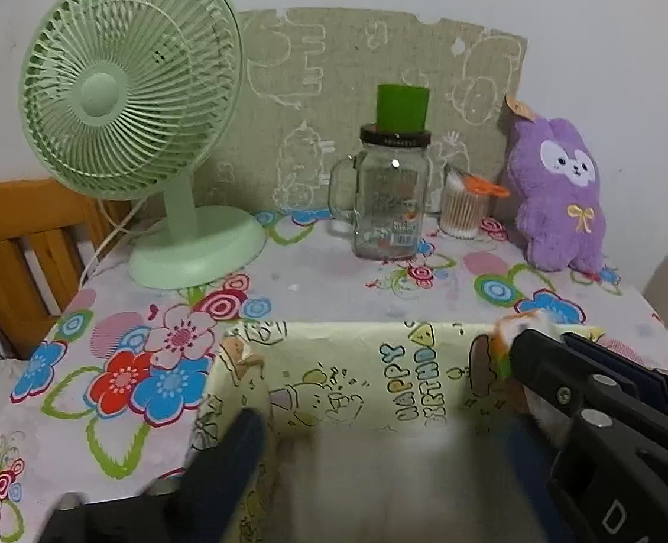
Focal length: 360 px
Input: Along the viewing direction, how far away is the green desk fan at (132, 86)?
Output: 213 millimeters.
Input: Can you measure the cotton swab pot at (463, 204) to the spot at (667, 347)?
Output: 303 millimeters.
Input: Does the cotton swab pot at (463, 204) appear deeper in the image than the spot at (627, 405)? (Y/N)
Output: Y.
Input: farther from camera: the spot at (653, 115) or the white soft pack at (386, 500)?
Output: The spot at (653, 115).
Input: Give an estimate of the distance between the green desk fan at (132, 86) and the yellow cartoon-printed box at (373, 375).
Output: 258 millimeters.
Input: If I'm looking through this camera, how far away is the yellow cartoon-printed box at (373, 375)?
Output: 166 millimeters.
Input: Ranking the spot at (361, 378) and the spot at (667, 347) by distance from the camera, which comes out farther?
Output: The spot at (667, 347).
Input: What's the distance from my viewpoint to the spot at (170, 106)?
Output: 236 millimeters.
